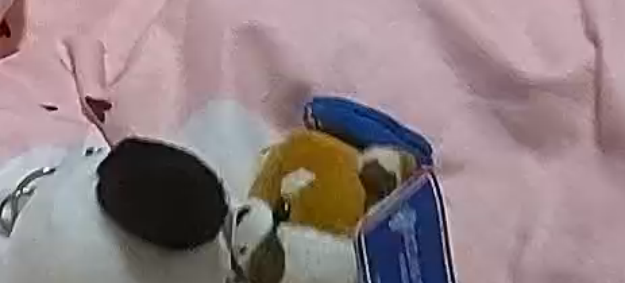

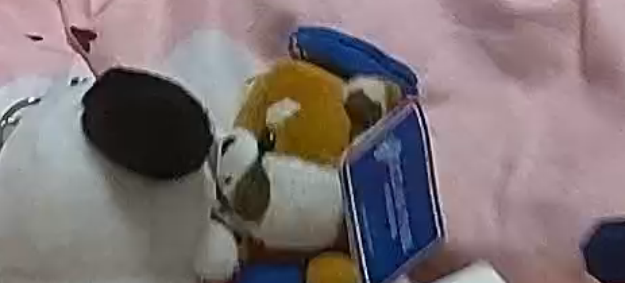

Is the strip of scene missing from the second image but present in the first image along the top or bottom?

top

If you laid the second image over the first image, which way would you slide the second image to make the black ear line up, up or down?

down

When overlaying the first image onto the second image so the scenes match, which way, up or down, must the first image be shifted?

up

